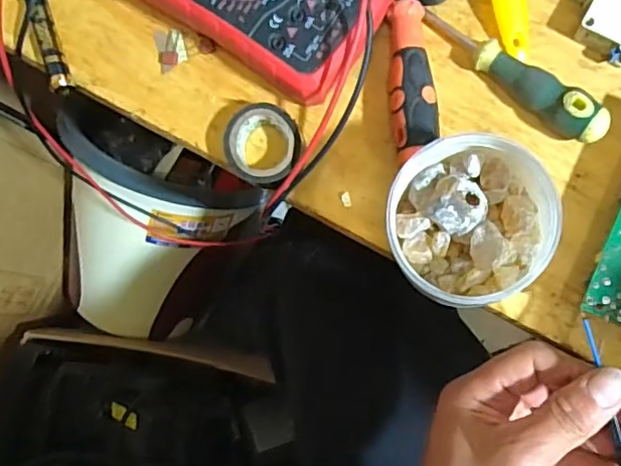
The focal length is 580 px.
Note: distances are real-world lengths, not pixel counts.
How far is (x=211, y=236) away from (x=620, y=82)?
19.25 inches

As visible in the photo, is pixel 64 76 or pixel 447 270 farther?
pixel 64 76

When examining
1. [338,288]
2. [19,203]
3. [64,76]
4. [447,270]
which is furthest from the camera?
[19,203]

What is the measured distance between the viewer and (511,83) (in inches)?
12.79

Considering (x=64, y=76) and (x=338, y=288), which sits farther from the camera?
(x=338, y=288)

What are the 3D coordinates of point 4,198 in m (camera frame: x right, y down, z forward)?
(-0.335, -0.035, 0.689)

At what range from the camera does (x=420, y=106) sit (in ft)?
1.055

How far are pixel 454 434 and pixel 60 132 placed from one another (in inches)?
21.34

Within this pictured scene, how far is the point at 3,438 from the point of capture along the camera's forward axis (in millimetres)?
702

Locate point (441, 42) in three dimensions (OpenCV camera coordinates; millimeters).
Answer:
(81, -115, 352)

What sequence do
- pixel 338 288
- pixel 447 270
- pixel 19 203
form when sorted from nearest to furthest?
pixel 447 270
pixel 338 288
pixel 19 203

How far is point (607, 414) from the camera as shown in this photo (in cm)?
25.3

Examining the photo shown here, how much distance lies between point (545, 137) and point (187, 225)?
0.445 m

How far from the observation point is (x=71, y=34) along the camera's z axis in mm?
397

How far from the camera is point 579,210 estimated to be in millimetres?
319

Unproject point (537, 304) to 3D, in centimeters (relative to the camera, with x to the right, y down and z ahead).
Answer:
(13.0, 4.1, 31.7)

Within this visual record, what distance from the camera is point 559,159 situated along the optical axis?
327 millimetres

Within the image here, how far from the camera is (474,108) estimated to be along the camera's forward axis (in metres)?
0.341

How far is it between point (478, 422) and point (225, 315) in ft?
2.099

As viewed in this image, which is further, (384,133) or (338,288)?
(338,288)

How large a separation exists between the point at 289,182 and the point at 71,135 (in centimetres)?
39.3

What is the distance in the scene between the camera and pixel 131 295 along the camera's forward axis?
74.6 cm

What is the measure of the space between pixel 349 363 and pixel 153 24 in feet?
0.888
